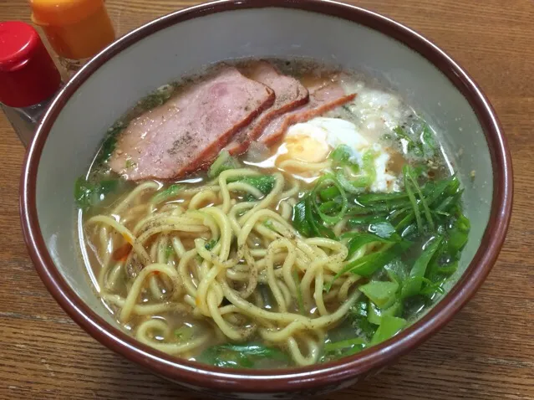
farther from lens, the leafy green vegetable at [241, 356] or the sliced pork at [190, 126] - The sliced pork.
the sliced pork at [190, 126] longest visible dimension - 74 millimeters.
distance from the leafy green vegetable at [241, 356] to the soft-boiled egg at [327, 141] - 105 millimeters.
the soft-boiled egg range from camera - 325 millimeters.
